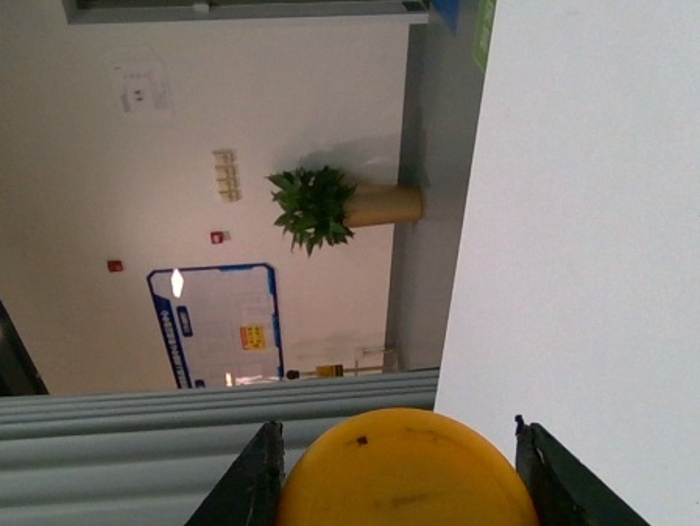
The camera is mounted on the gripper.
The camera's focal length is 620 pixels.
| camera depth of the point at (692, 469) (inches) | 10.2 |
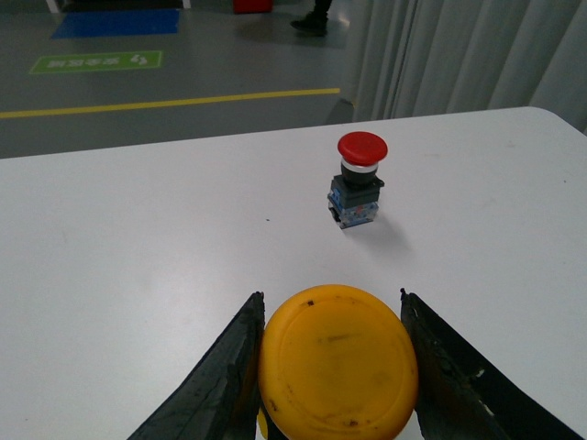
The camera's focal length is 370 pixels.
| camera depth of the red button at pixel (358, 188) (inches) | 11.5 |
